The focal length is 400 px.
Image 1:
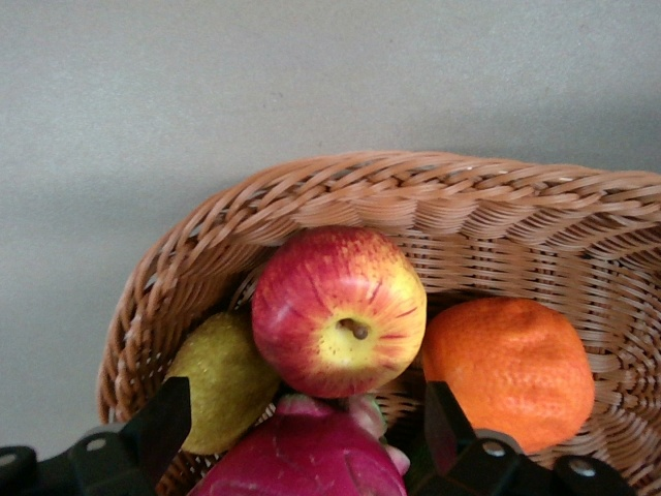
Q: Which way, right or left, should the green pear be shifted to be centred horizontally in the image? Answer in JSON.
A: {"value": "right"}
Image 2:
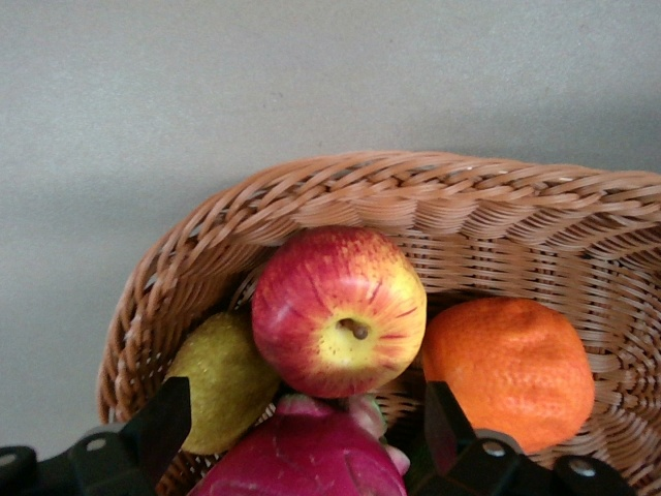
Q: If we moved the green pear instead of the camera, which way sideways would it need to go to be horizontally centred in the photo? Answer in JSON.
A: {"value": "right"}
